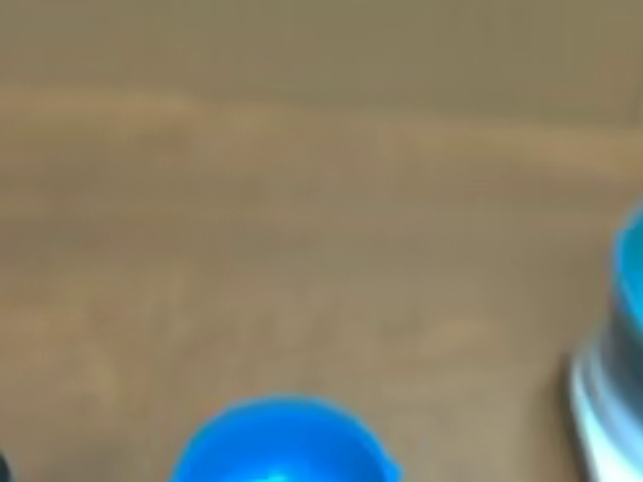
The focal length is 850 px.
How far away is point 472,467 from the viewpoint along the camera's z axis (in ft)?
1.365

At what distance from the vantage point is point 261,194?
0.582m

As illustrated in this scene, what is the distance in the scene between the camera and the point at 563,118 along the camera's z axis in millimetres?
692

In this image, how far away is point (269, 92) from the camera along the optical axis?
0.686 meters

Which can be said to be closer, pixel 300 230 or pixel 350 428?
pixel 350 428

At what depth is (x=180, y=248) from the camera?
53.4cm

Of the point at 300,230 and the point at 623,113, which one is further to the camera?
the point at 623,113

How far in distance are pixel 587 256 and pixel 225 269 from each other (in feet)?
0.771

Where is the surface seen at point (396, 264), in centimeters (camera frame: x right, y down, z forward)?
(4.9, 1.5, 53.4)

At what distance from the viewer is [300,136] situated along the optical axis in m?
0.642

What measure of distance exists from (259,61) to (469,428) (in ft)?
1.167

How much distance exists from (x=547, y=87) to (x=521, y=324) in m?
0.266

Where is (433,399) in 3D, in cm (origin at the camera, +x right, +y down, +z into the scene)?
(6.0, 8.4, 44.9)

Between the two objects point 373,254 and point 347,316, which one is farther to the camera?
point 373,254

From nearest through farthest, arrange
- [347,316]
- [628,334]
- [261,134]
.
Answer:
[628,334], [347,316], [261,134]

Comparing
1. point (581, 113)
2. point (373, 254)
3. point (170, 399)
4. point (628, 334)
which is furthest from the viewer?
point (581, 113)

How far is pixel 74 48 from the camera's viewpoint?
66.4 cm

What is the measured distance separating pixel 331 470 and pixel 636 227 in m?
0.189

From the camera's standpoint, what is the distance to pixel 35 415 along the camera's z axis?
1.415 feet

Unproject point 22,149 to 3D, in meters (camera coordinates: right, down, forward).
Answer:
(-0.200, -0.063, 0.603)

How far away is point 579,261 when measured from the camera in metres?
0.544

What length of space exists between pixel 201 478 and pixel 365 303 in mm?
169

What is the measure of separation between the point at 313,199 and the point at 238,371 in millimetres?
160
